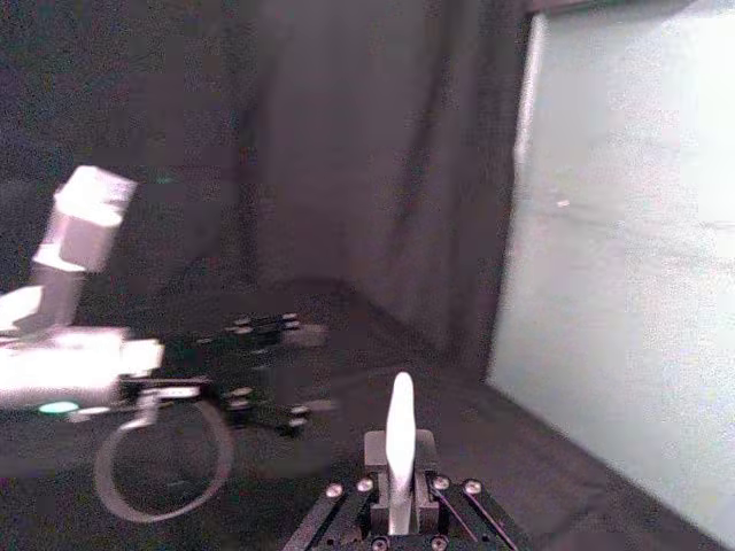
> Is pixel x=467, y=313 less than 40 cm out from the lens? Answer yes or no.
No.
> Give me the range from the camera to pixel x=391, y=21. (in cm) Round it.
71 cm.
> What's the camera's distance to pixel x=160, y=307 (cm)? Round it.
71 cm.
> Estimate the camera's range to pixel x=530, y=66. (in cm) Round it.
76 cm.
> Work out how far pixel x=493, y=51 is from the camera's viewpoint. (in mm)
743 mm.
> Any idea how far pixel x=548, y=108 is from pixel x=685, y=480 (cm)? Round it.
61 cm.
